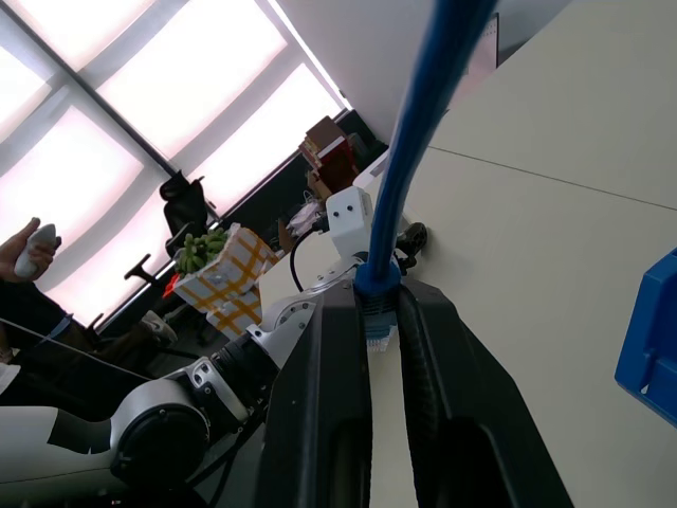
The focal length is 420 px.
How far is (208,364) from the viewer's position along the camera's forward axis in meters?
0.34

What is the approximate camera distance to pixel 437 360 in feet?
0.22

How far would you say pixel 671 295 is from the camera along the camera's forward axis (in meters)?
0.17

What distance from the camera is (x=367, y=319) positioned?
9.9cm

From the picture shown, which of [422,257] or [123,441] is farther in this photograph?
[422,257]

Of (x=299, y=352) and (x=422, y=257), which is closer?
(x=299, y=352)

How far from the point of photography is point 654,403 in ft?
0.58

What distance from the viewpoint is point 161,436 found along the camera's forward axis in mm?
293

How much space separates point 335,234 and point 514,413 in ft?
1.15

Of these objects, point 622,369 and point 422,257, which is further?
point 422,257

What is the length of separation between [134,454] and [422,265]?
1.152 ft

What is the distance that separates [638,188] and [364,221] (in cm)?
24.3

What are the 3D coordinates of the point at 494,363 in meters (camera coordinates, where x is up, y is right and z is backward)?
(-0.018, 0.026, -0.067)

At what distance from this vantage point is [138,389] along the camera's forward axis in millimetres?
323

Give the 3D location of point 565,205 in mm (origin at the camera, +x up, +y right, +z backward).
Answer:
(48, 231, -409)

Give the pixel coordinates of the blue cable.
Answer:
(423, 127)

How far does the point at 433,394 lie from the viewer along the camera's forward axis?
6.2cm
